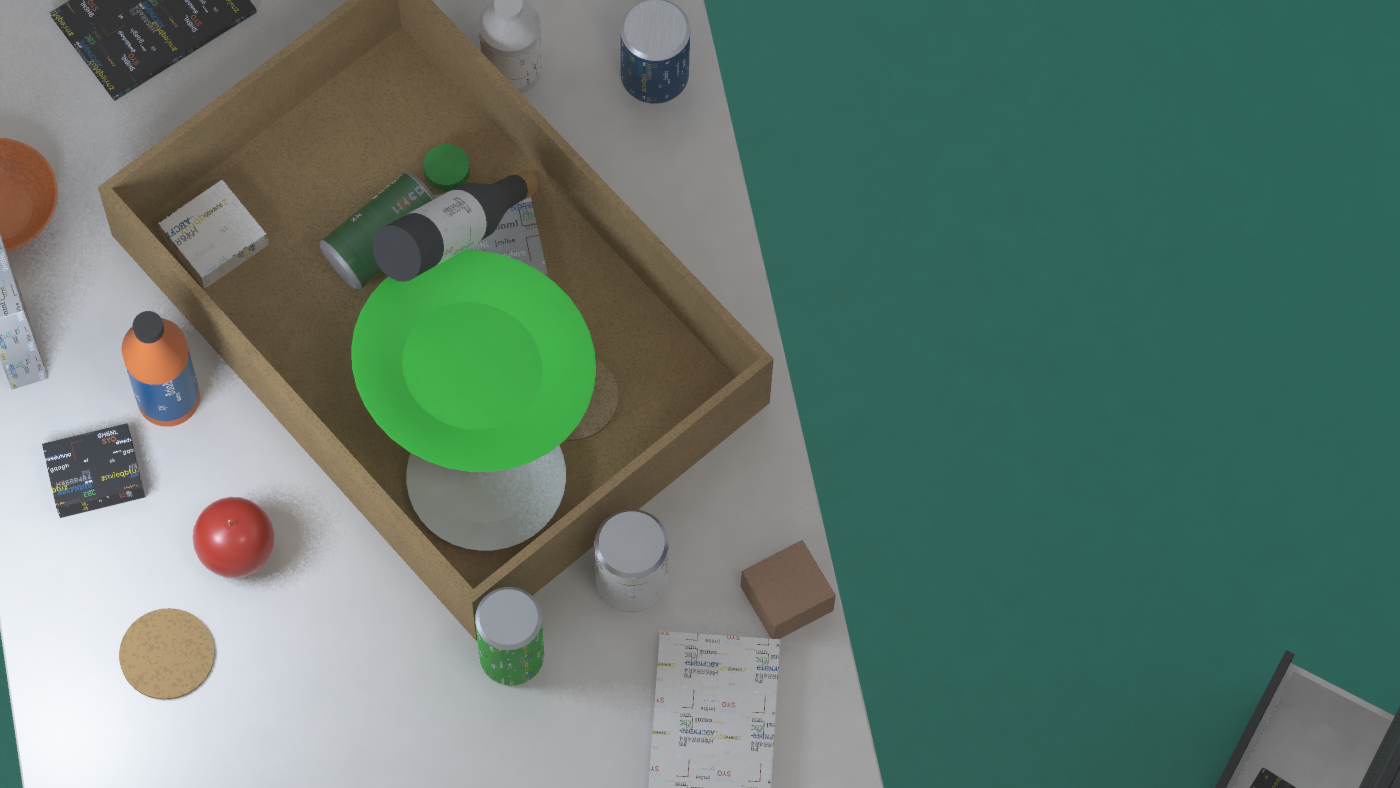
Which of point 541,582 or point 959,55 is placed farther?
point 959,55

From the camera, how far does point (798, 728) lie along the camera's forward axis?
3.962 meters

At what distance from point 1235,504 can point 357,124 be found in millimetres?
1429

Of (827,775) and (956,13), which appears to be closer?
(827,775)

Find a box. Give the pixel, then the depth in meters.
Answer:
(93, 470), 4.023 meters

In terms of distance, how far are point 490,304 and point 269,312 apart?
25.2 cm

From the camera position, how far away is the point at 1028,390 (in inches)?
201.50

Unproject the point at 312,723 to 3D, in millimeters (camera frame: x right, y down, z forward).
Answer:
(-391, 332, 3955)

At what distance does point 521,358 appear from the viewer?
4017mm

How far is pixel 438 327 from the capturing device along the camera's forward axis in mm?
4014

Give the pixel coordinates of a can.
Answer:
(654,51)

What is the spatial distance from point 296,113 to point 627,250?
0.399 m

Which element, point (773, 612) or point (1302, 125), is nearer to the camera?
point (773, 612)

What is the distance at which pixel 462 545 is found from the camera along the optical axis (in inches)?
157.70

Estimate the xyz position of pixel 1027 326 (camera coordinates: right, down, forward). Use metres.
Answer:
(0.431, -0.089, 5.153)

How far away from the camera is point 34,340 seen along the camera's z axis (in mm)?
4003

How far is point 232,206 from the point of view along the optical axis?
13.565 feet

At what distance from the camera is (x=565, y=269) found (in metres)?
4.146

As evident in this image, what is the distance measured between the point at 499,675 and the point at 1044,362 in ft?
4.576
